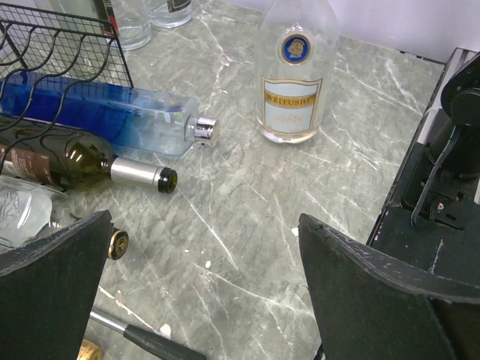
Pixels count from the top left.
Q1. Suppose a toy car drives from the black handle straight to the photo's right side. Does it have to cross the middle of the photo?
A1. yes

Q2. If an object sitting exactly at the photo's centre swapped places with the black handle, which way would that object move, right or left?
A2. left

